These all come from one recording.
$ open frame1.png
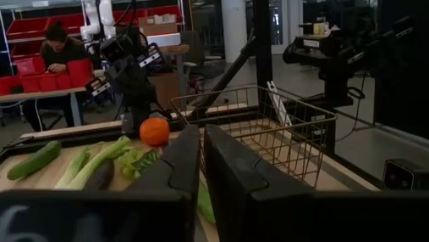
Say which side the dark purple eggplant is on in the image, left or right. left
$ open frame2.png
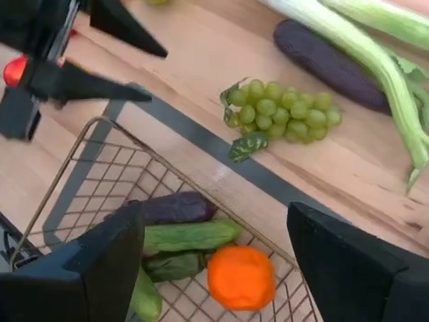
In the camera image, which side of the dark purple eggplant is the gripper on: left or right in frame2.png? left
